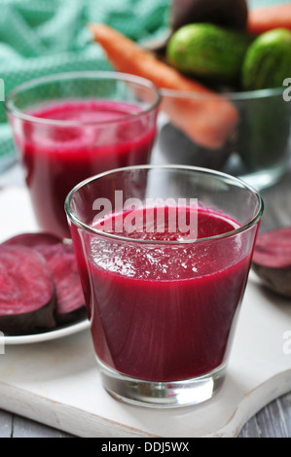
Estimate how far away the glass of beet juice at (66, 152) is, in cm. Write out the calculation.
Opposite edges: (69, 72), (69, 237)
True size ≈ 9.2 cm
Size in the image = 237 - 72 = 165 px
Focal length ≈ 1130 px
Depth = focal length × true size / size in the image = 1130 × 9.2 / 165 = 63.0 cm
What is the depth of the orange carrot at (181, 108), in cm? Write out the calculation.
Opposite edges: (90, 30), (238, 122)
True size ≈ 10.7 cm
Size in the image = √((238 - 90)² + (122 - 30)²) = 174 px
Depth = focal length × true size / size in the image = 1130 × 10.7 / 174 = 69.5 cm
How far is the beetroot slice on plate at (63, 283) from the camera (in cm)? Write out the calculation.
Opposite edges: (54, 244), (75, 320)
True size ≈ 3.9 cm
Size in the image = √((75 - 54)² + (320 - 244)²) = 79 px
Depth = focal length × true size / size in the image = 1130 × 3.9 / 79 = 55.8 cm
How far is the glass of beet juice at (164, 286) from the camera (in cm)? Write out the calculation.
Opposite edges: (165, 165), (165, 407)
True size ≈ 10.9 cm
Size in the image = 407 - 165 = 242 px
Depth = focal length × true size / size in the image = 1130 × 10.9 / 242 = 50.9 cm
